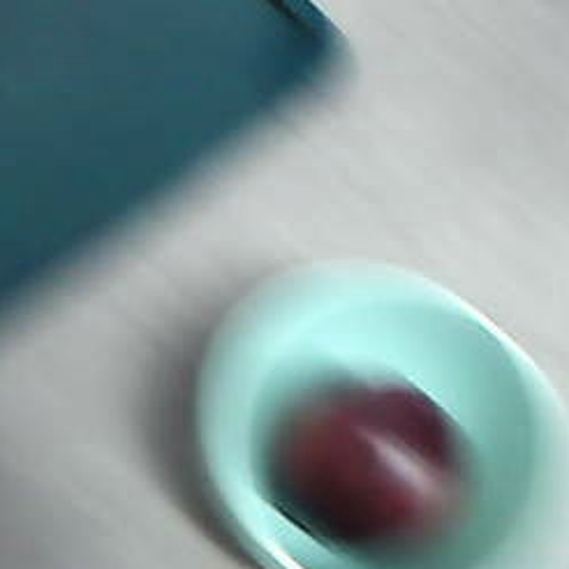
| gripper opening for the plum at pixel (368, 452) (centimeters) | 6 |
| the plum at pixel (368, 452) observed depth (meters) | 0.33 |
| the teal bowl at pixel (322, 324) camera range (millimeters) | 380 |
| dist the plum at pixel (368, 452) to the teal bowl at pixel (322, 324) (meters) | 0.06 |
